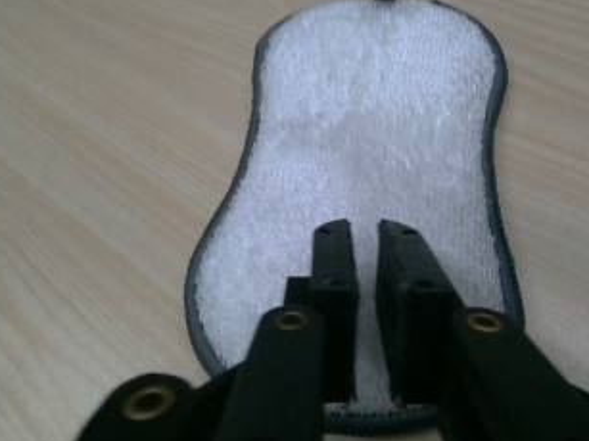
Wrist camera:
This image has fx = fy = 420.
**Question:** What's the range from the camera to the surface at (524, 324), in cm? Just the number.
**Answer:** 11.6

**Question:** What's the range from the camera to the surface at (56, 252), in cm? Just the number.
**Answer:** 15.9

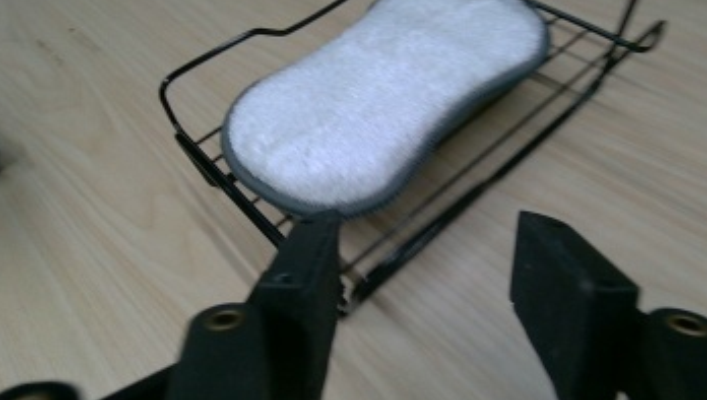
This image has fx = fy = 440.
**Question:** What's the range from the camera to the surface at (210, 39), in cm? Just the number.
**Answer:** 33.1

**Question:** What's the range from the camera to the surface at (472, 191), in cm? Just the number.
**Answer:** 21.5

